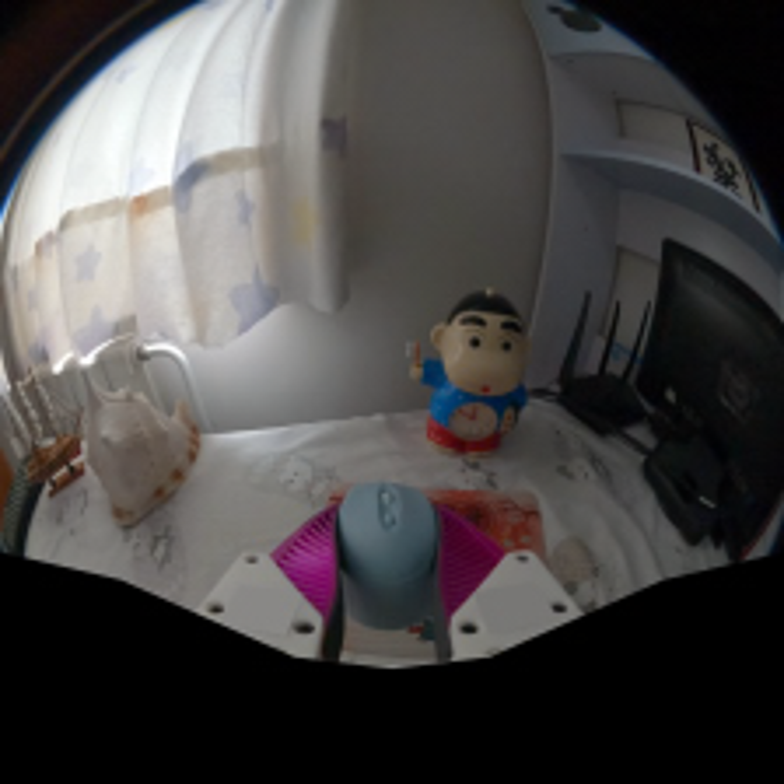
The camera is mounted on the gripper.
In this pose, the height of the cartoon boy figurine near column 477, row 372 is 20.8 centimetres.
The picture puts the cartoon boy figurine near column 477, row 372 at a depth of 32.6 centimetres.
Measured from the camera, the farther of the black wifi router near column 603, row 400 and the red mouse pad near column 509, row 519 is the black wifi router.
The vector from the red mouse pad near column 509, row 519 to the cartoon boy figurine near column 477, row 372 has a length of 18.2 centimetres.
